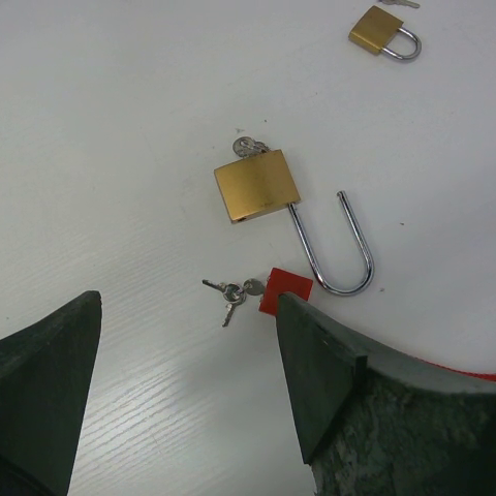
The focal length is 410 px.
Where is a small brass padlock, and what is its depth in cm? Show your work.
Pixel: (377, 26)
Opposite edges: (358, 21), (418, 54)
Apparent span = sqrt((418 - 358)^2 + (54 - 21)^2) = 68 px
True span: about 5.8 cm
Distance = focal length * true span / apparent span = 410 * 5.8 / 68 = 35.0 cm
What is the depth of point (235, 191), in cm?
31.4
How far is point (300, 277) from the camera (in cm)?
29.1
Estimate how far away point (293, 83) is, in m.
0.352
